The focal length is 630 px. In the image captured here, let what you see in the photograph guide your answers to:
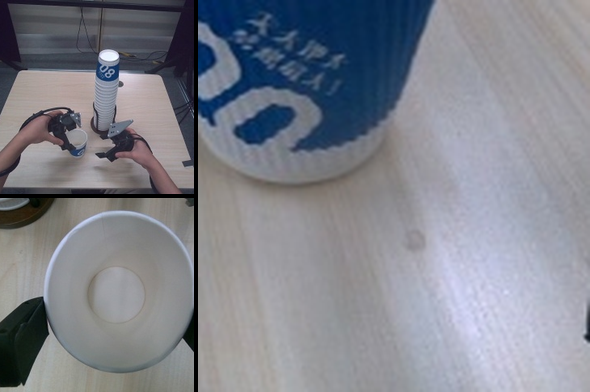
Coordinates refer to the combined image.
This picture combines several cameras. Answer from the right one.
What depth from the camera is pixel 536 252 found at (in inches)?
6.49

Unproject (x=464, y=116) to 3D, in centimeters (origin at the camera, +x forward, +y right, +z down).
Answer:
(18.8, 2.0, -2.3)

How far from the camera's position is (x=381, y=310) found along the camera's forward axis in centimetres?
15.4

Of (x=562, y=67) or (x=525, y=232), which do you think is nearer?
(x=525, y=232)

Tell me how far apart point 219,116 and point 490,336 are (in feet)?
0.273

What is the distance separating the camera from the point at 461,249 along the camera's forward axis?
6.48 inches

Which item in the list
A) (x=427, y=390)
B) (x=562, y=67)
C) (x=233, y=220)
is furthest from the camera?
(x=562, y=67)

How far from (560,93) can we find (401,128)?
4.9 centimetres

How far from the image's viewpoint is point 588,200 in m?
0.174

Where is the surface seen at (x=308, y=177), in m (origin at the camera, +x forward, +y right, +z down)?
(0.169, -0.023, -0.005)

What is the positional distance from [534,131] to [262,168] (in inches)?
3.08

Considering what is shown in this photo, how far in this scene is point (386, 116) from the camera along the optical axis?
6.40 inches

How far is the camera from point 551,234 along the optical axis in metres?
0.167

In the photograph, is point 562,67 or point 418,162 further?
point 562,67

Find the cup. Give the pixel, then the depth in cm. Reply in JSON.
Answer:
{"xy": [303, 12], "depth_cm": 11.3}

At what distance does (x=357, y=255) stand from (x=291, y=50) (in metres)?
0.061

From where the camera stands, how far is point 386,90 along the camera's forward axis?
148 mm

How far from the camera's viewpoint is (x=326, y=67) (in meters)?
0.128
